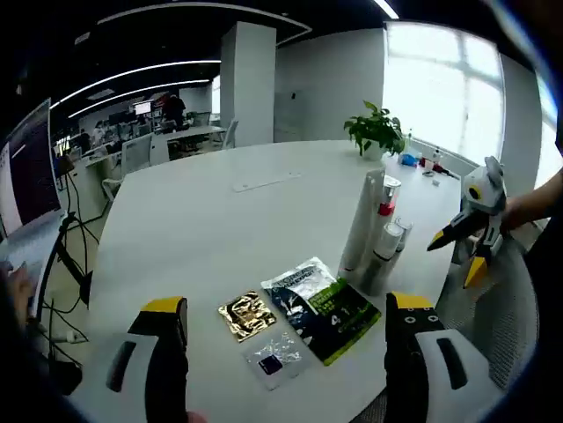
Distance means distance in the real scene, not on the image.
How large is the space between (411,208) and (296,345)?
560mm

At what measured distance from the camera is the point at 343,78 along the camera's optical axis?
7.429 ft

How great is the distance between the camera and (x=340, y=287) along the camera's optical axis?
0.271 meters

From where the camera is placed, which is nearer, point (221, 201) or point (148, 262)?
point (148, 262)

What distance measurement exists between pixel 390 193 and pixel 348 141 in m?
1.593

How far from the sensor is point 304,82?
110.53 inches

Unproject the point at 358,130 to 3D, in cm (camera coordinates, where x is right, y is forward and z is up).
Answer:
(44.3, 98.5, 48.5)

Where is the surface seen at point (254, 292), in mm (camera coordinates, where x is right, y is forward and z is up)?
(-46, 265, -123)

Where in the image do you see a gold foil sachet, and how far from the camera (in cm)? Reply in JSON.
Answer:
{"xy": [247, 314], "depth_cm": 23.1}

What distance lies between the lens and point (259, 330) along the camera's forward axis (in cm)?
21.1

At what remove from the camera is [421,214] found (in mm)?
495

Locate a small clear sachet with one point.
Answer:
[275, 360]

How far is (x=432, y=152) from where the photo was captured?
1685mm

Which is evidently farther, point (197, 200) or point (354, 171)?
point (354, 171)

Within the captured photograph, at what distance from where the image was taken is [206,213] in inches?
17.66

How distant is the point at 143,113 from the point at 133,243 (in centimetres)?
482.7

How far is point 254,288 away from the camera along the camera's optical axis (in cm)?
27.1

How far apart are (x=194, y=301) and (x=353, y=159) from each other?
40.75 inches

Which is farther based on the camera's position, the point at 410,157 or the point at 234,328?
the point at 410,157

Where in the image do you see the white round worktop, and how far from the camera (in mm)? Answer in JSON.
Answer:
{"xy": [202, 221], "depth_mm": 417}
